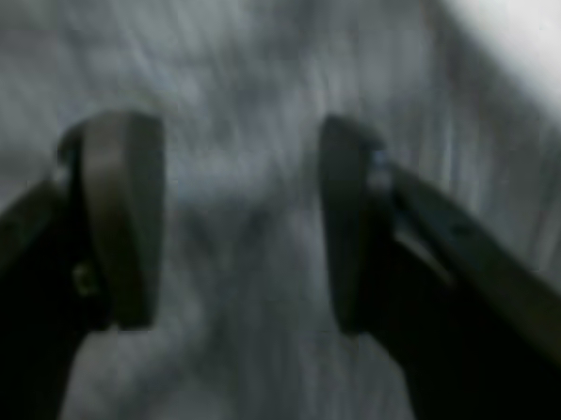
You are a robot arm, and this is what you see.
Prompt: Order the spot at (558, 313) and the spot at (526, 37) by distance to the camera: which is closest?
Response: The spot at (558, 313).

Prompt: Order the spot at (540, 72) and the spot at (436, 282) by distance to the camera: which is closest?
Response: The spot at (436, 282).

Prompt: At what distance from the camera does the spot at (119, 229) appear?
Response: Around 8.2 cm.

